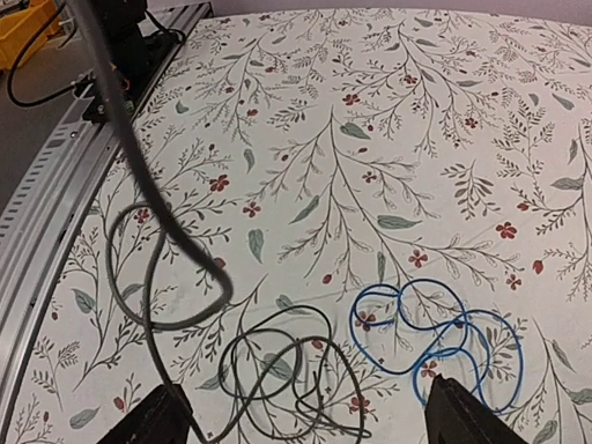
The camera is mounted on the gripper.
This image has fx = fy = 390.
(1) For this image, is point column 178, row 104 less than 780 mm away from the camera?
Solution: yep
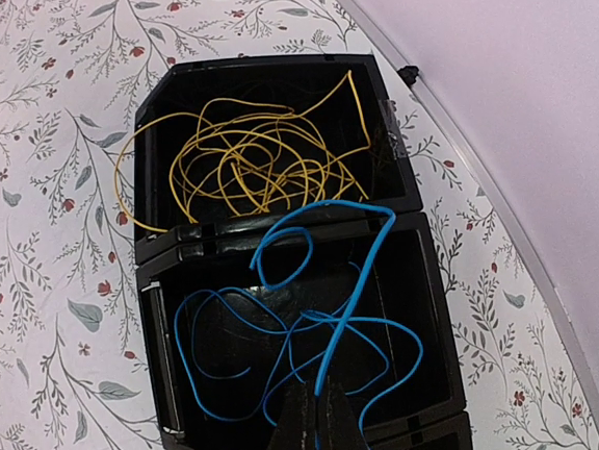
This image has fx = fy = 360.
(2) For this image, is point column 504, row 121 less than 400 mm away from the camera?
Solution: yep
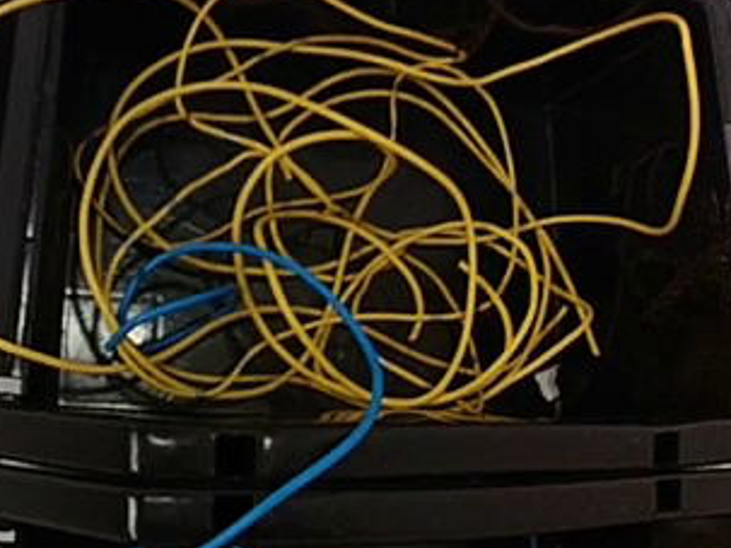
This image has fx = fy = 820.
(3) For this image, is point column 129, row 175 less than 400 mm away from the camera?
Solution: yep
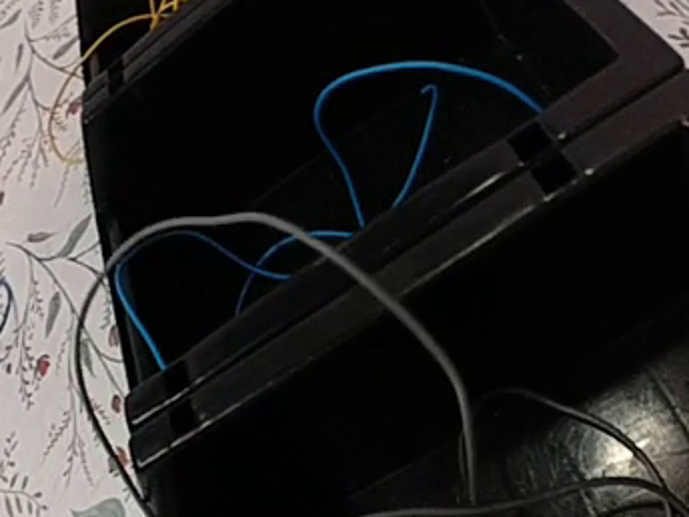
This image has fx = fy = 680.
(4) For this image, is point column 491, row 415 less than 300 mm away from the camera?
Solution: yep
